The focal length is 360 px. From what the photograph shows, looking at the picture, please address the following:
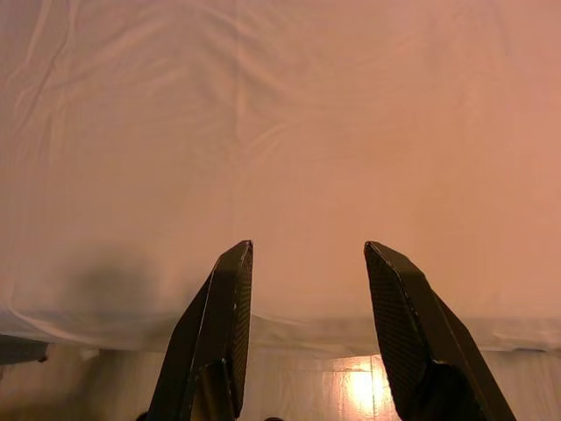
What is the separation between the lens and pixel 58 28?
20.01 inches

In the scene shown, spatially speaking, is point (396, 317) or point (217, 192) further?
point (217, 192)

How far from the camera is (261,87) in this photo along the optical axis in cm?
45.0

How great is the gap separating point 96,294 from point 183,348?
34.5 centimetres

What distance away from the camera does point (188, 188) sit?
0.40m

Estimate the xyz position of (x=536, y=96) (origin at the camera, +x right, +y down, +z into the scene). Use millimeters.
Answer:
(317, -133, 438)

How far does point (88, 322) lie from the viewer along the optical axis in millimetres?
371

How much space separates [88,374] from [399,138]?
901 millimetres

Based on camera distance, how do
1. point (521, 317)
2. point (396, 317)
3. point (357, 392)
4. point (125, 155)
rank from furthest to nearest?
point (357, 392) > point (125, 155) > point (521, 317) > point (396, 317)

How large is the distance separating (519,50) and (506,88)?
7.1 centimetres

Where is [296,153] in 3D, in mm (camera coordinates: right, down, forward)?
(19, -58, 412)

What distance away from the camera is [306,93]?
0.44 metres

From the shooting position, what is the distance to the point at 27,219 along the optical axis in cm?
39.4

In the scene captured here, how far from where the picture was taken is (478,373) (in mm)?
66

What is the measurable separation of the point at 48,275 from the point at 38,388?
0.69 m

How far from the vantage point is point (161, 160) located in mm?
418

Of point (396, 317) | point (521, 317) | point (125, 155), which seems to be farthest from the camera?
point (125, 155)

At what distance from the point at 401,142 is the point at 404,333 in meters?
0.37

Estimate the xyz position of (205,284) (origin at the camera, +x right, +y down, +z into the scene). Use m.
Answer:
(-0.018, 0.020, 0.088)

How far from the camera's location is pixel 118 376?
0.86m

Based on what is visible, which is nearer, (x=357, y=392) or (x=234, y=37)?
(x=234, y=37)

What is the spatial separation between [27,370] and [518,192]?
42.72 inches
